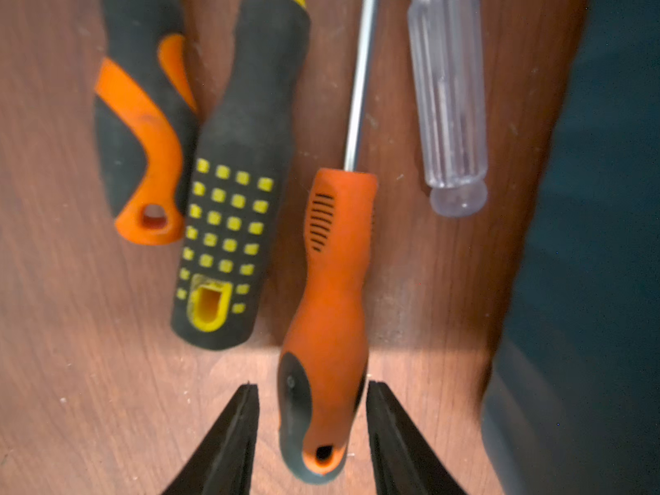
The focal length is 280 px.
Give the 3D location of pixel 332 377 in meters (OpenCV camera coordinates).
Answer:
(0.001, 0.037, 0.085)

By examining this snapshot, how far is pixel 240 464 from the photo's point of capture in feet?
0.215

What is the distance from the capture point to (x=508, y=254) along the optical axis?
10.6cm

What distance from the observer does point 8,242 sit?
0.097 m

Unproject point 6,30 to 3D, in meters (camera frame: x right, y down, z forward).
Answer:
(-0.098, -0.062, 0.079)

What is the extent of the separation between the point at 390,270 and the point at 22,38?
0.452 feet

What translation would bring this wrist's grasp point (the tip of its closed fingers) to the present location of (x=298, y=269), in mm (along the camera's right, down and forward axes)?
(-9, -42, 9)

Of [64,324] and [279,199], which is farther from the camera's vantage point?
[64,324]

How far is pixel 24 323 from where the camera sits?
0.351 feet

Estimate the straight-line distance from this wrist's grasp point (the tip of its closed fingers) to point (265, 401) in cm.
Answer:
4.0

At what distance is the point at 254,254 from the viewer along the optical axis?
78 millimetres

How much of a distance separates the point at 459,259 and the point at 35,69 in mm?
153

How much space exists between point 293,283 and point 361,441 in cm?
8.1

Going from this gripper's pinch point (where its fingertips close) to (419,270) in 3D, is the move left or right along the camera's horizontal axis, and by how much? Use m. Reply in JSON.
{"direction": "right", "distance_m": 0.037}

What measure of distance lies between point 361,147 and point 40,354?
15.2cm

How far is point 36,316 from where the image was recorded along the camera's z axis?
0.349ft

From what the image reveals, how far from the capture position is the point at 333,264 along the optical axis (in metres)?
0.085

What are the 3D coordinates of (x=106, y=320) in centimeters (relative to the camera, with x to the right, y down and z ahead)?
(-9.0, 2.7, 10.8)

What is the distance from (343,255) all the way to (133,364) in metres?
0.103

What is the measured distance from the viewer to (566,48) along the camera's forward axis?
8.6cm

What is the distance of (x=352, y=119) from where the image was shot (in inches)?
3.47

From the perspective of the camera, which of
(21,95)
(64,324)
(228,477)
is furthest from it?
(64,324)

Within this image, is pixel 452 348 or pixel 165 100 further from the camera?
pixel 452 348

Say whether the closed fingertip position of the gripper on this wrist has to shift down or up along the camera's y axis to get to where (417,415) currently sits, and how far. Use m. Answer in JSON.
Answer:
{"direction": "down", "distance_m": 0.021}

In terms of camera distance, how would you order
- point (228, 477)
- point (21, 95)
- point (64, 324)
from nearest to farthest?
point (228, 477) < point (21, 95) < point (64, 324)

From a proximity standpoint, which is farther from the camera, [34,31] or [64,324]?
[64,324]

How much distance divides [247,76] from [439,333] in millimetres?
108
